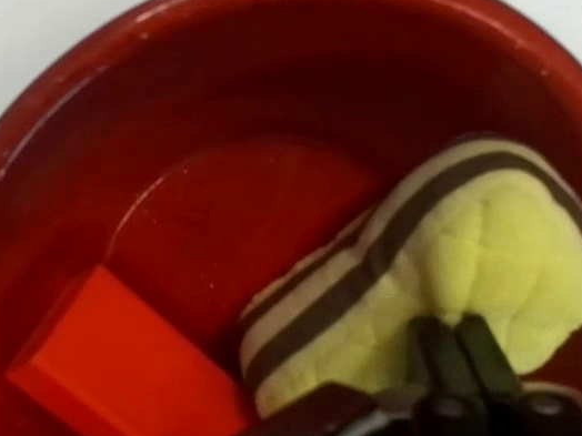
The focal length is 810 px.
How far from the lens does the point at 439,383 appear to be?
13.7 cm

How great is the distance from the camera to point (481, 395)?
5.24 inches

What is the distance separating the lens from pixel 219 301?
0.686ft

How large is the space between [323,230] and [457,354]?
0.232 ft

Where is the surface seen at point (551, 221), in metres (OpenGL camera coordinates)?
(0.052, -0.001, -0.162)

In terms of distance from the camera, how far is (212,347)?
210 millimetres

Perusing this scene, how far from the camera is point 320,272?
19.1 cm

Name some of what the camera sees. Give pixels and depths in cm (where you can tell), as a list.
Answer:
- yellow plushy [508,256]: 16.1 cm
- red bowl [292,33]
- bright orange-red block [138,378]: 18.0 cm

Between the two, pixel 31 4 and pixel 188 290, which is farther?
pixel 188 290

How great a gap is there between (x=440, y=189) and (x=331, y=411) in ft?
0.209

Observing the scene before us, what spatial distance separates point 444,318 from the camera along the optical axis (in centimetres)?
16.1

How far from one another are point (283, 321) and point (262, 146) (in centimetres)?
4.4

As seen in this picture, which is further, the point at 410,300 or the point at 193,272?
the point at 193,272

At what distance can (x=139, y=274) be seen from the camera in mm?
202

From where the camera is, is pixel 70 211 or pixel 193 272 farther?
pixel 193 272

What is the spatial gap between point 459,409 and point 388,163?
0.093 meters

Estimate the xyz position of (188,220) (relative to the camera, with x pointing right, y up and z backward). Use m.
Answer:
(-0.025, -0.001, -0.203)

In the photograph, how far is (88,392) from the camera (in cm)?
17.1
